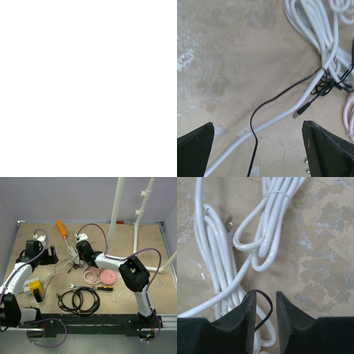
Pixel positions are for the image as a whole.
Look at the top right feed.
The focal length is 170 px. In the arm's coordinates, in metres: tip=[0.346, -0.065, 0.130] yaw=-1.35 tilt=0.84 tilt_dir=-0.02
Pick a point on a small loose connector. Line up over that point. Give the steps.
Small loose connector: at (301, 111)
Going straight down, the gripper lands at: (244, 108)
Error right in the picture ≈ 0.095 m
Error up in the picture ≈ -0.006 m
Picture right, in the arm's axes = (cos(yaw), sin(yaw)) = (cos(-1.35), sin(-1.35)) = (0.219, -0.976)
Picture up, in the arm's axes = (-sin(yaw), cos(yaw)) = (0.976, 0.219)
Move = error right × picture right + error up × picture up = 0.095 × (0.219, -0.976) + (-0.006) × (0.976, 0.219) = (0.015, -0.094) m
Target = tip + move = (0.346, -0.065) + (0.015, -0.094) = (0.361, -0.159) m
Length of the move = √(0.015² + (-0.094)²) = 0.095 m
Lined up already (within 0.02 m)? 0.095 ≥ 0.02, so no
